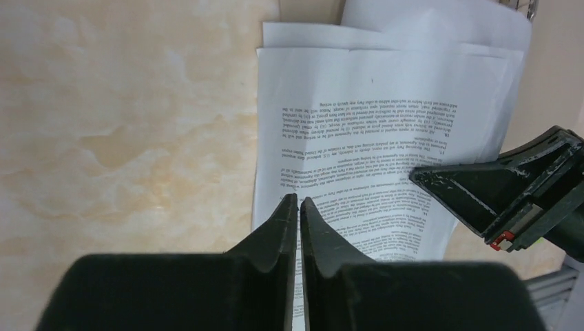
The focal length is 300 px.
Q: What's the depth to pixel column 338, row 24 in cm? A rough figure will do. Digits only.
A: 26
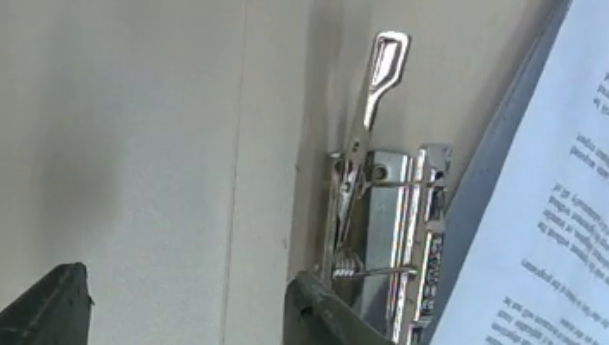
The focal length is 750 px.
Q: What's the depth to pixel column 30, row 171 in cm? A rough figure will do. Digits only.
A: 17
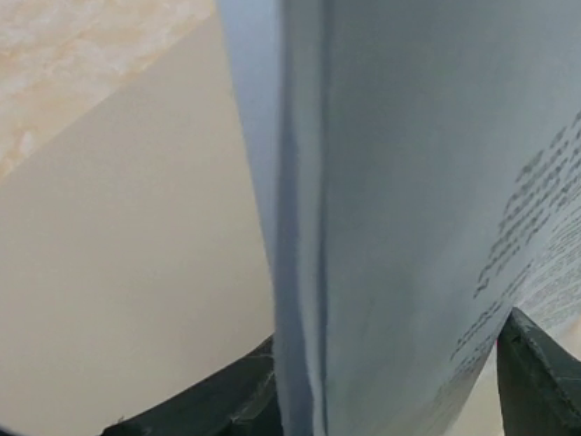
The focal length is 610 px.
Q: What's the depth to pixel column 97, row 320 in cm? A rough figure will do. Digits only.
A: 33
